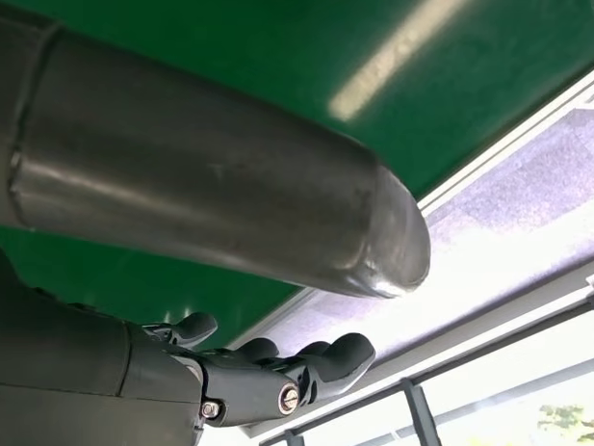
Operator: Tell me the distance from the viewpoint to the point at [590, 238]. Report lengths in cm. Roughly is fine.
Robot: ~209 centimeters
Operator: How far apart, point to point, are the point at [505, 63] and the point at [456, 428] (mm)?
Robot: ~2599 millimeters
